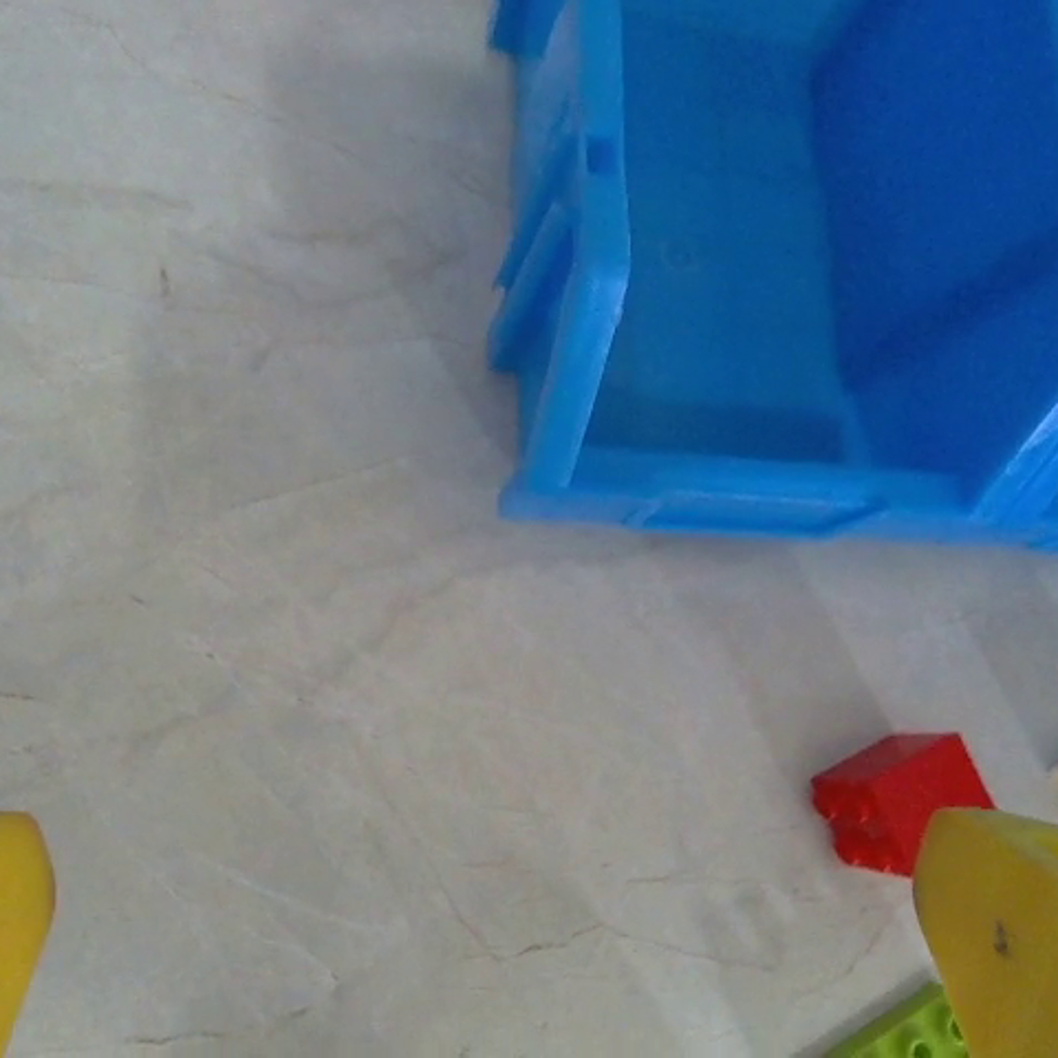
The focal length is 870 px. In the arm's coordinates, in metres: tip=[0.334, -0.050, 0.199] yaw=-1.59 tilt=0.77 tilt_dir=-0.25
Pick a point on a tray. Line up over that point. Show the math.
Tray: at (574, 287)
Going straight down, the gripper lands at: (349, 815)
Offset right in the picture ≈ 0.038 m
Offset up in the picture ≈ 0.118 m
Picture right, in the arm's axes = (cos(yaw), sin(yaw)) = (cos(-1.59), sin(-1.59)) = (-0.019, -1.000)
Picture up, in the arm's axes = (-sin(yaw), cos(yaw)) = (1.000, -0.019)
Move = offset right · picture right + offset up · picture up = 0.038 · (-0.019, -1.000) + 0.118 · (1.000, -0.019) = (0.117, -0.040) m
New position = tip + move = (0.334, -0.050) + (0.117, -0.040) = (0.451, -0.090) m
Distance to move = √(0.117² + (-0.040)²) = 0.124 m
Lined up to begin with (within 0.02 m)? 0.124 ≥ 0.02, so no
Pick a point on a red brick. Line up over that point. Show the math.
Red brick: at (902, 799)
Going straight down, the gripper lands at: (349, 815)
Offset right in the picture ≈ 0.166 m
Offset up in the picture ≈ 0.003 m
Picture right, in the arm's axes = (cos(yaw), sin(yaw)) = (cos(-1.59), sin(-1.59)) = (-0.019, -1.000)
Picture up, in the arm's axes = (-sin(yaw), cos(yaw)) = (1.000, -0.019)
Move = offset right · picture right + offset up · picture up = 0.166 · (-0.019, -1.000) + 0.003 · (1.000, -0.019) = (0.000, -0.166) m
New position = tip + move = (0.334, -0.050) + (0.000, -0.166) = (0.334, -0.216) m
Distance to move = √(0.000² + (-0.166)²) = 0.166 m
Lined up to begin with (within 0.02 m)? 0.166 ≥ 0.02, so no
